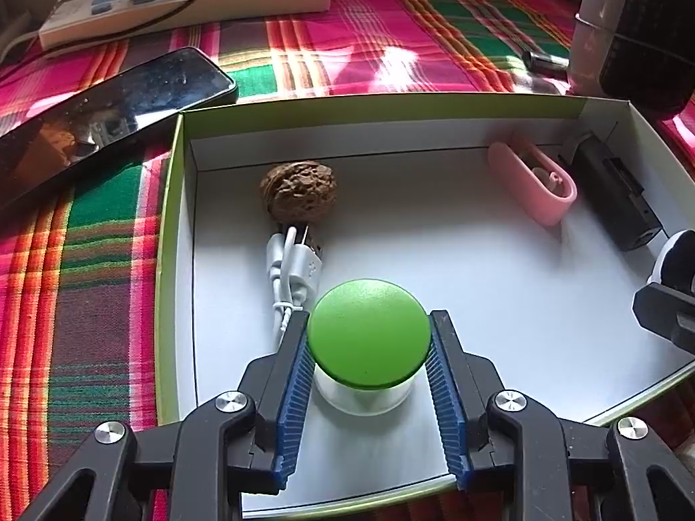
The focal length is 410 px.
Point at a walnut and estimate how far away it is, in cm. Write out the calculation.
Pixel: (296, 191)
Endpoints: (262, 197), (336, 188)
Size in the image = √((336 − 262)² + (197 − 188)²) = 75 px
Actual size ≈ 2.8 cm
Distance = focal length × actual size / size in the image = 410 × 2.8 / 75 = 15.3 cm
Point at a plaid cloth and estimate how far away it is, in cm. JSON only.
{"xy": [59, 284], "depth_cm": 13.5}
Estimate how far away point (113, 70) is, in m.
0.239
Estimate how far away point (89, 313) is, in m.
0.130
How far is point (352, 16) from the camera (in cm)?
30.9
